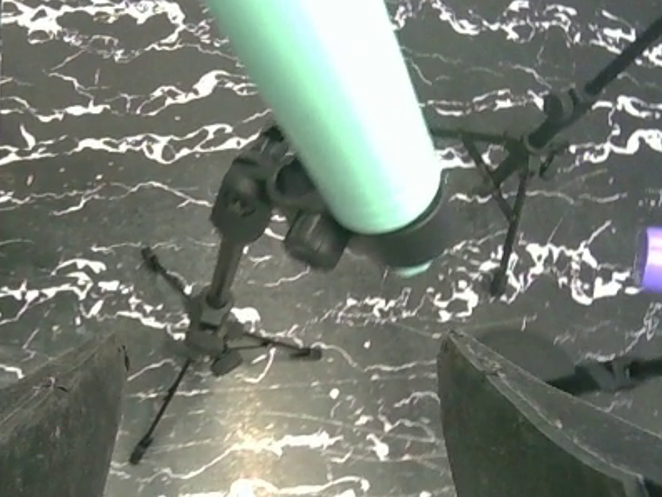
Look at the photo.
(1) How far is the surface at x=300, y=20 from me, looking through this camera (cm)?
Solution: 12.5 cm
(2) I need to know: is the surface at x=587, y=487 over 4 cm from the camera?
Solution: yes
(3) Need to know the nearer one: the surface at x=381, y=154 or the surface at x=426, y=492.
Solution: the surface at x=381, y=154
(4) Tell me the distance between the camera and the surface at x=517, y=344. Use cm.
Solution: 55.4 cm
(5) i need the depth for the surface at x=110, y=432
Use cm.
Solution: 13.7 cm
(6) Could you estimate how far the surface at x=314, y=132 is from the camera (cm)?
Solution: 15.0 cm
